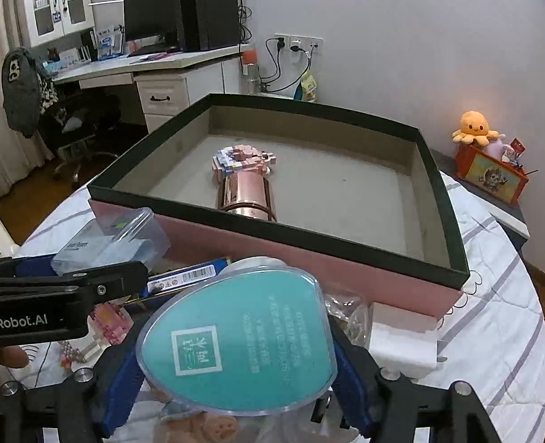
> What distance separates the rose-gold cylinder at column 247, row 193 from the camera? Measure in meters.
0.195
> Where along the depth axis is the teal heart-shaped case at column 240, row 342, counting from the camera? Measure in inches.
3.3
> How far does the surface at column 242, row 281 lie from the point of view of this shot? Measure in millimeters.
94
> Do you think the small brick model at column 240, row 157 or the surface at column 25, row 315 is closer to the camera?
surface at column 25, row 315
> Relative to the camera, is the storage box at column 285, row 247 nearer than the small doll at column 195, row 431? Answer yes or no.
no
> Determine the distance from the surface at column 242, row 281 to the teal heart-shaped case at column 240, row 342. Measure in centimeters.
2.1
